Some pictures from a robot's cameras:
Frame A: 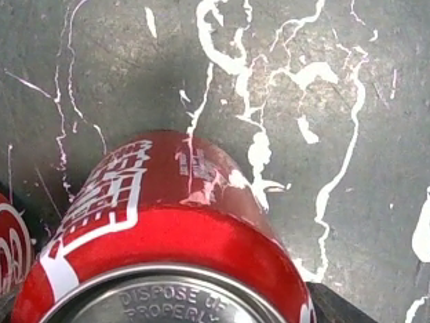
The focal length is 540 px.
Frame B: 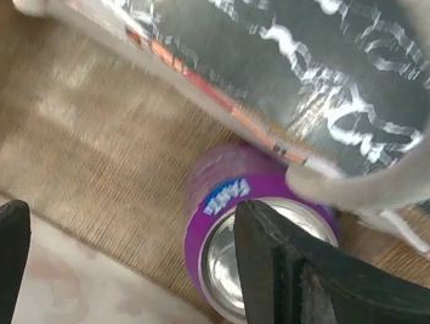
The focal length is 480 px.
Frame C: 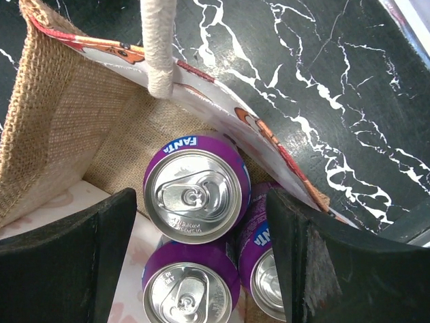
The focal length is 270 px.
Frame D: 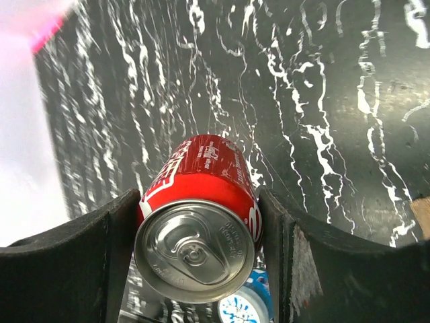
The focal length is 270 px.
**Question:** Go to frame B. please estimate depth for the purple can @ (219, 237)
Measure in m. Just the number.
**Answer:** 0.188

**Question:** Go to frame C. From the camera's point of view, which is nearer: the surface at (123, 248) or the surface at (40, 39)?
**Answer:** surface at (40, 39)

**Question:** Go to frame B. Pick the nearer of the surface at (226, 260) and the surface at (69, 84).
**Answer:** surface at (226, 260)

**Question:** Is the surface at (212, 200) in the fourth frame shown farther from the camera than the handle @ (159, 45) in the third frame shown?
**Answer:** Yep.

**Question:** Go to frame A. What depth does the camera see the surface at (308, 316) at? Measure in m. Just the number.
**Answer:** 0.111

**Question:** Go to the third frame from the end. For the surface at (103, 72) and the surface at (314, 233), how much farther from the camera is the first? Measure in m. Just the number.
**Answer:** 0.088

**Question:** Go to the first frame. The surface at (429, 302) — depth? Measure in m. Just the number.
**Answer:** 0.220

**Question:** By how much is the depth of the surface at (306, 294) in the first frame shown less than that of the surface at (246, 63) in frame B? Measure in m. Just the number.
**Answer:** 0.173

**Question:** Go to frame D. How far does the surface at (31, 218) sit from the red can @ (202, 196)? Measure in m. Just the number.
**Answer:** 0.761

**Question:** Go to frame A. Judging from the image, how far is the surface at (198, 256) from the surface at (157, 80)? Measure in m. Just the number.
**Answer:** 0.113

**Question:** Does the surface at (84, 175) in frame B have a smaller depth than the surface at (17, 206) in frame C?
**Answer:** Nope.

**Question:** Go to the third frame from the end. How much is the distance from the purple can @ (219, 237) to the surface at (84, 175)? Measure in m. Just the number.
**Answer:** 0.131

